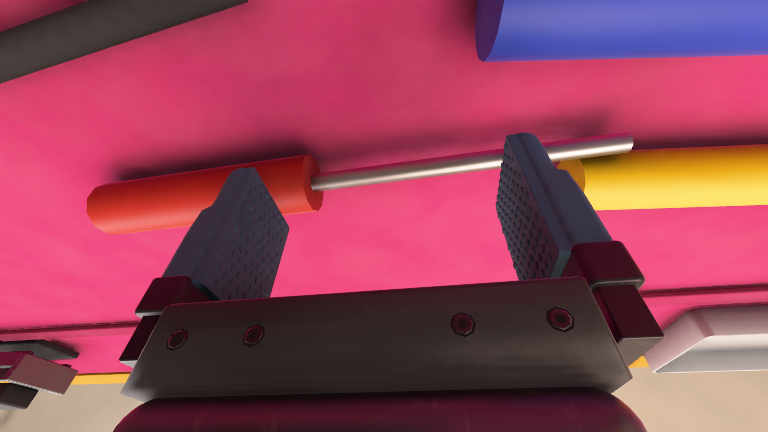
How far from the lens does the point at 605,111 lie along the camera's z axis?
158 millimetres

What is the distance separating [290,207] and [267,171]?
22mm

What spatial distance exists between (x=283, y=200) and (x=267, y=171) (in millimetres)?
17

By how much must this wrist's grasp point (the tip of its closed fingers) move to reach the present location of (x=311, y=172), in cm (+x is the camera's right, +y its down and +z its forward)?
(-3.9, -1.2, 4.3)

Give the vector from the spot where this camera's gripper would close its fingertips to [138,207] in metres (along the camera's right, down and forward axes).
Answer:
(-0.135, 0.007, 0.043)

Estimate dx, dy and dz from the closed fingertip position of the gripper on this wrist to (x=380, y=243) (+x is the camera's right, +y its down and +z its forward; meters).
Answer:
(-0.002, 0.033, 0.112)

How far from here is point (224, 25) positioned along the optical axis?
13.1cm

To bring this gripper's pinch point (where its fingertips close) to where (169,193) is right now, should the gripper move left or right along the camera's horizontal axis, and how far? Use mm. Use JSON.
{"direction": "left", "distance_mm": 116}

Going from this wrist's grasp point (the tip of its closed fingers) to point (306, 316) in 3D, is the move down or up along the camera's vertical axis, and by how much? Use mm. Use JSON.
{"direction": "down", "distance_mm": 33}

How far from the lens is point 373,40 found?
0.135 m

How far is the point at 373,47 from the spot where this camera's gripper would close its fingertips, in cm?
6.2

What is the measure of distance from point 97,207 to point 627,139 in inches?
11.05

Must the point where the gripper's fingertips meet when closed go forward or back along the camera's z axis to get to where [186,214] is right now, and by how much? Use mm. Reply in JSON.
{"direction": "forward", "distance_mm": 42}

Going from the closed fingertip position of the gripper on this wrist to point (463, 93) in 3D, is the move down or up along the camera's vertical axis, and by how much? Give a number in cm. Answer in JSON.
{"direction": "up", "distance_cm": 4.8}

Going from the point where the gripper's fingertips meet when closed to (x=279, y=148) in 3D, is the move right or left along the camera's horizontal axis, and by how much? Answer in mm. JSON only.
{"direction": "left", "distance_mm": 58}

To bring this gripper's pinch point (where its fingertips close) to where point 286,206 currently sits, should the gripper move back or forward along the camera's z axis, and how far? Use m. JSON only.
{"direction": "forward", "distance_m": 0.036}

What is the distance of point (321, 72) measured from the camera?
145 mm

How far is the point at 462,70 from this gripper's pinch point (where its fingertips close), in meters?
0.067

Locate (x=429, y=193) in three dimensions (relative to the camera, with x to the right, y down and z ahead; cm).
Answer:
(2.9, -1.5, 20.2)

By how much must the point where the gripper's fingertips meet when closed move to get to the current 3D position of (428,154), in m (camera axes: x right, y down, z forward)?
(0.026, -0.023, 0.048)
